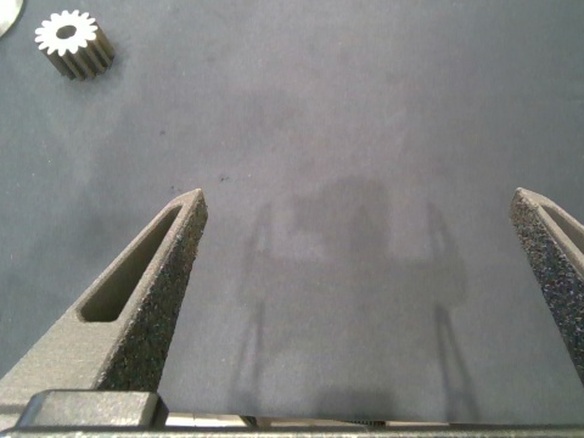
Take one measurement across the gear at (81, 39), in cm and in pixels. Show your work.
Actual span ≈ 4.2 cm
Endpoints: (53, 65), (98, 25)
Span in the image = √((98 - 53)² + (65 - 25)²) = 60 px
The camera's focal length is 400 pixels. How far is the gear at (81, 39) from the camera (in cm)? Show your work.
Depth = focal length · actual span / span in the image = 400 · 4.2 / 60 = 28.0 cm
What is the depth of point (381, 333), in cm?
21.8
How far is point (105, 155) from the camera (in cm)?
26.4
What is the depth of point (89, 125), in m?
0.273
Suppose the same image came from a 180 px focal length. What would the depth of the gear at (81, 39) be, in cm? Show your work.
Depth = focal length · actual span / span in the image = 180 · 4.2 / 60 = 12.6 cm
